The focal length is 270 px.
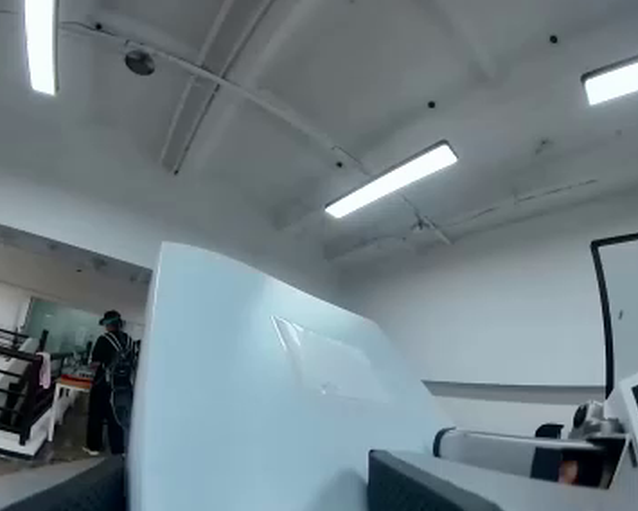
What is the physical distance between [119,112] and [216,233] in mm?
1808

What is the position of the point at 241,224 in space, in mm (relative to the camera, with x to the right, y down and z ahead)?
(-1008, -444, 3575)

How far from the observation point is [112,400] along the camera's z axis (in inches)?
77.43

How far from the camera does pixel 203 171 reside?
10.927ft

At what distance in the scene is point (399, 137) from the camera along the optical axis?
8.969ft

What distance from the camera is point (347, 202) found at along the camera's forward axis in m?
2.643

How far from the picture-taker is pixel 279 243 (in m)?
3.911

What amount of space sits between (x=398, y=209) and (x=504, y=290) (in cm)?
155.5

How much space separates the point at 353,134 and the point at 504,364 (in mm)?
2746

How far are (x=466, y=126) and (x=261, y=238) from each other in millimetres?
2670

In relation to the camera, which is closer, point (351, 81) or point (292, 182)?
point (351, 81)

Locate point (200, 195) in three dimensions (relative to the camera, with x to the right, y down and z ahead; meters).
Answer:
(-1.455, -0.816, 3.279)

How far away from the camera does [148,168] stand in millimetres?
2909

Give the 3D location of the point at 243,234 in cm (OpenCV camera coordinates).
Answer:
(-98.1, -29.6, 354.7)

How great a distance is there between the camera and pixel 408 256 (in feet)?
12.825

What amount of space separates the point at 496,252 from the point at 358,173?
71.80 inches

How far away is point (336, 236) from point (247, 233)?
1.402m

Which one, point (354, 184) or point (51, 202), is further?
point (354, 184)

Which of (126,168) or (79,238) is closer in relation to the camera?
(79,238)

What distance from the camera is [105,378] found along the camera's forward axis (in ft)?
6.800

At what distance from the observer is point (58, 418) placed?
2122 millimetres
